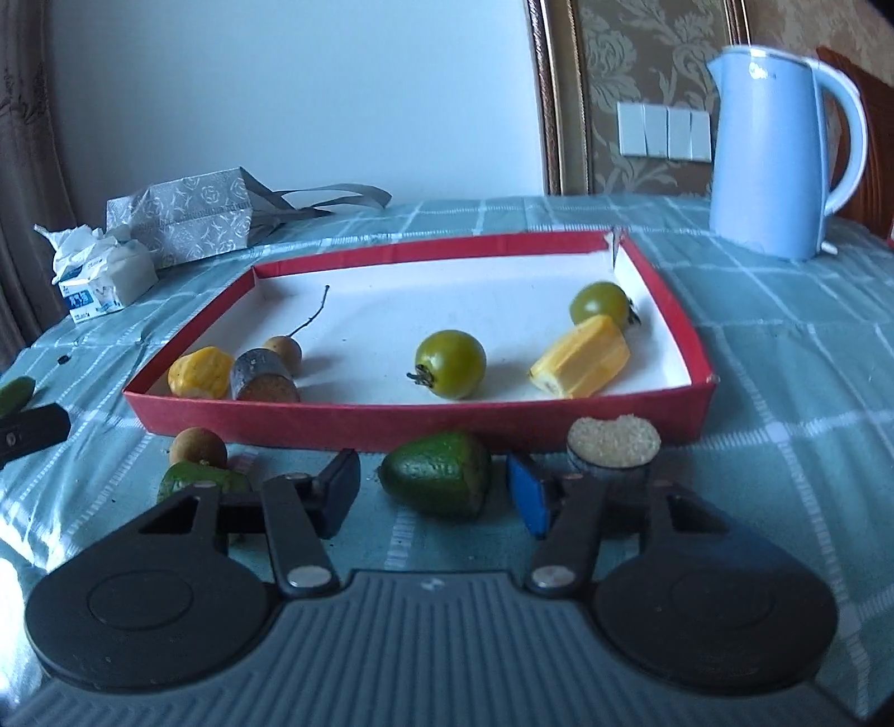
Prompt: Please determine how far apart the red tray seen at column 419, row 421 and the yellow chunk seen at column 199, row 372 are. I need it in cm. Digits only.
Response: 15.3

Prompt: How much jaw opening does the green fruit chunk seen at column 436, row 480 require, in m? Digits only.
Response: 0.043

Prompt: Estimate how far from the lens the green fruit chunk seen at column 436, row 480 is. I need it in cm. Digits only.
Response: 14.3

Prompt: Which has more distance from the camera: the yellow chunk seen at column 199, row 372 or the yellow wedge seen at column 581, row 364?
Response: yellow chunk

